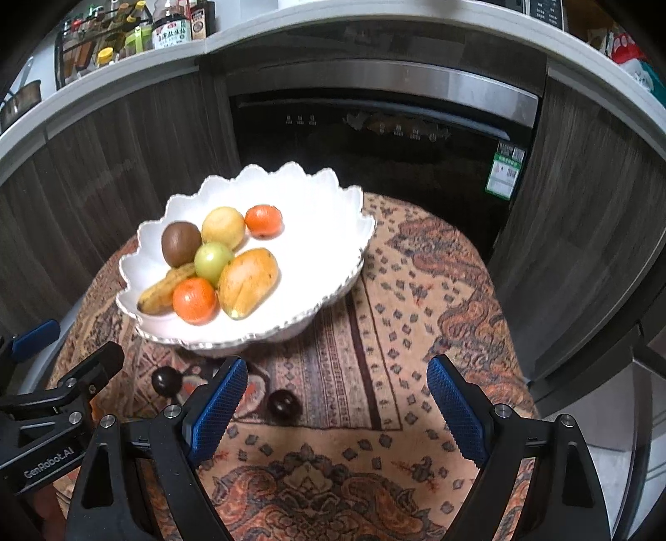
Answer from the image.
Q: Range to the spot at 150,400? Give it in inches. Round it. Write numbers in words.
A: Seven inches
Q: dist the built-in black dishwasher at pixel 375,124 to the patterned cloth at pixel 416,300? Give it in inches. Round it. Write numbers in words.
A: Twelve inches
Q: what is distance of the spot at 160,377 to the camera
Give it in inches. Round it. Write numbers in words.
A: Seven inches
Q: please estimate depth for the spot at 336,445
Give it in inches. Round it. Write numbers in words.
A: Seven inches
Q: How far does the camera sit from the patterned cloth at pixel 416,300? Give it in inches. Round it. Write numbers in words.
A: Ten inches
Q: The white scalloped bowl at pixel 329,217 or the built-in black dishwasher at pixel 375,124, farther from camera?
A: The built-in black dishwasher
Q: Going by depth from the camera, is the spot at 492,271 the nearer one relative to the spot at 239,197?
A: No
